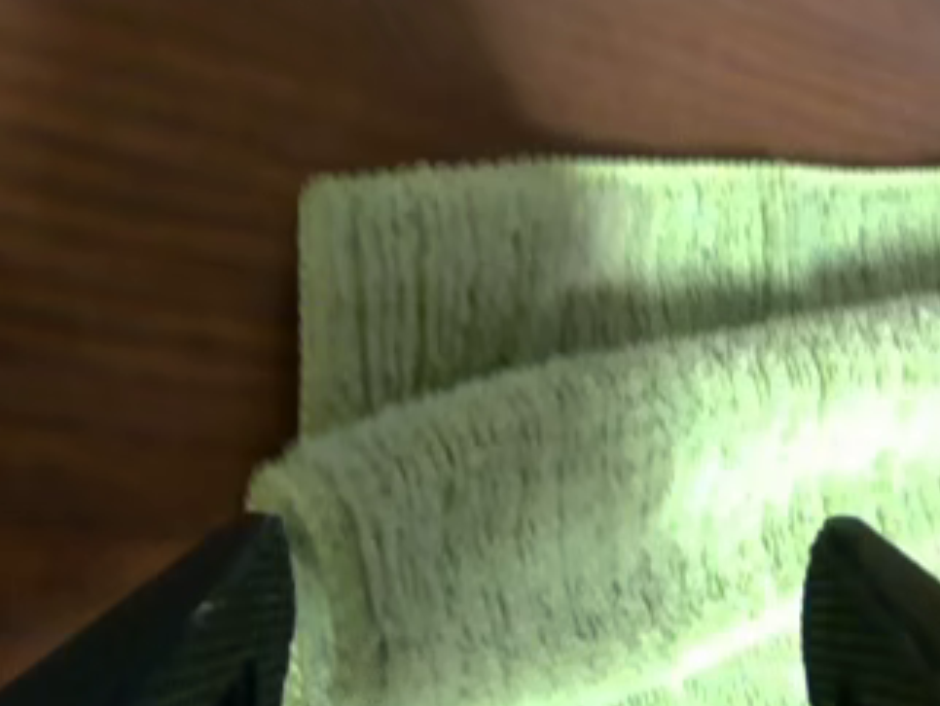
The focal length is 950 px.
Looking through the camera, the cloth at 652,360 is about 143 millimeters away.
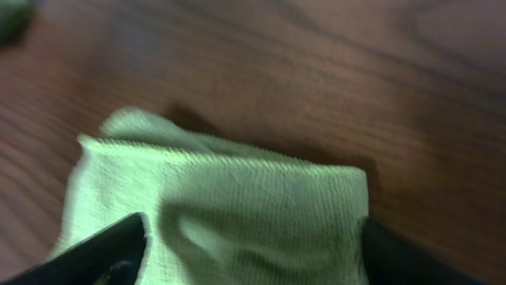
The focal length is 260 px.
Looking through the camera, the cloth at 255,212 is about 102 millimeters away.
